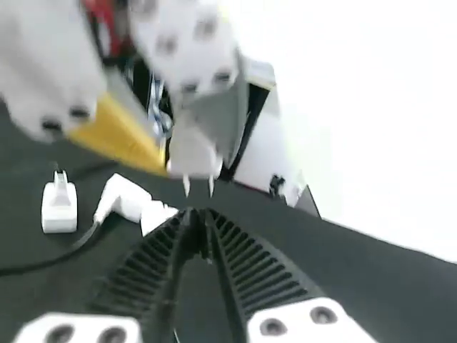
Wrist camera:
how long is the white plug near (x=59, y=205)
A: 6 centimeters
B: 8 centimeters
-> A
